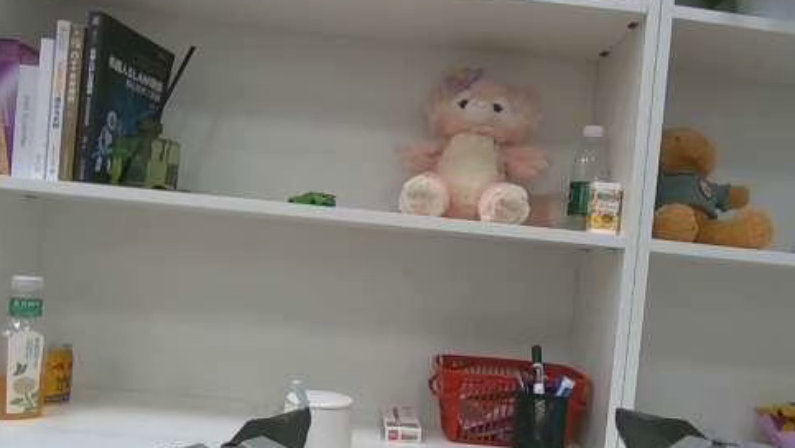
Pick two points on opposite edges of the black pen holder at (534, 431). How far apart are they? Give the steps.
Physical size ~ 7.1 cm
Edge pixels: (514, 430), (565, 434)
Size in pixels = sqrt((565 - 514)**2 + (434 - 430)**2) = 51 px
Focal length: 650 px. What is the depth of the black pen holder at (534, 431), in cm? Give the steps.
Distance = focal length * physical size / size in pixels = 650 * 7.1 / 51 = 90.5 cm
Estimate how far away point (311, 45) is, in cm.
114.0
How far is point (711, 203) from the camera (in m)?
1.073
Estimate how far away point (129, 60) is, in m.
1.014
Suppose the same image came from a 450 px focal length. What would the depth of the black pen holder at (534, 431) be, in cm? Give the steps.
Distance = focal length * physical size / size in pixels = 450 * 7.1 / 51 = 62.6 cm
